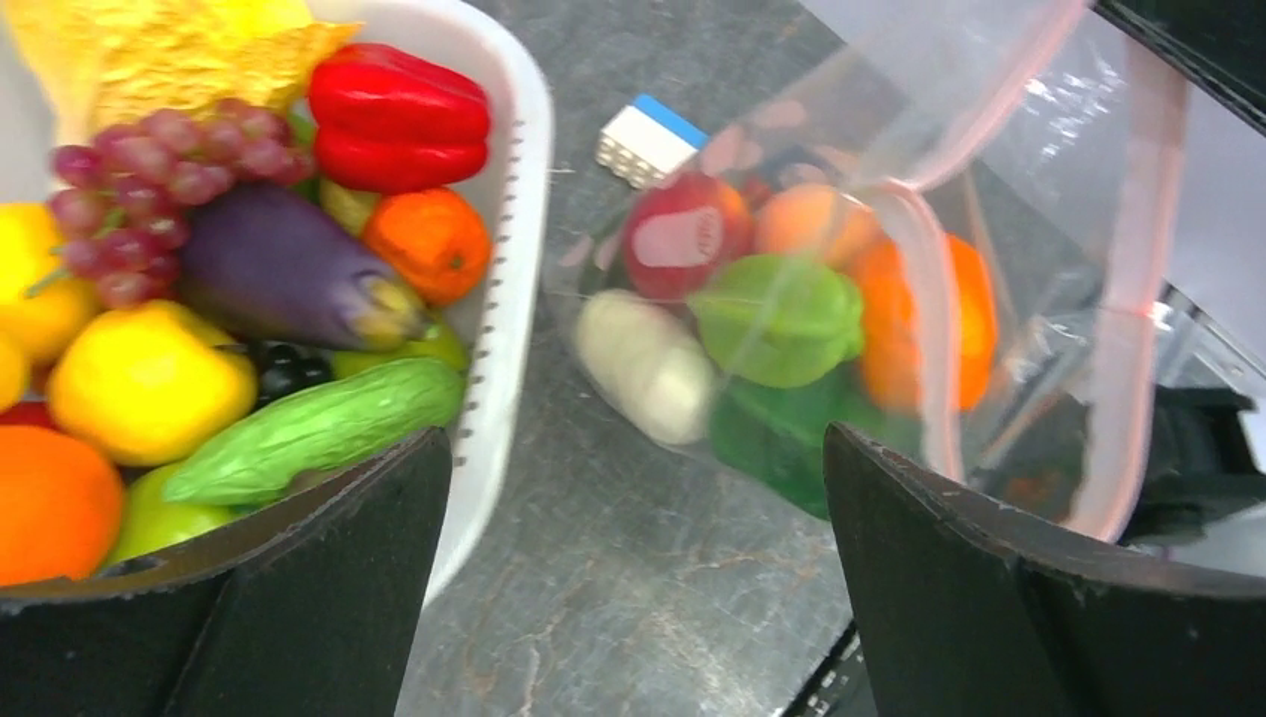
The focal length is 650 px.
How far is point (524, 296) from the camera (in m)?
0.285
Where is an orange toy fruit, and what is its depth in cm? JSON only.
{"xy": [58, 478], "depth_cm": 25.1}
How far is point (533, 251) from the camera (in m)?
0.296
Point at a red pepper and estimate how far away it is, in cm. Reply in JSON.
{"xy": [402, 115], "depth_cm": 32.0}
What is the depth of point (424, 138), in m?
0.333
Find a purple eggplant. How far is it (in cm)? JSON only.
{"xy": [282, 280], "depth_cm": 29.5}
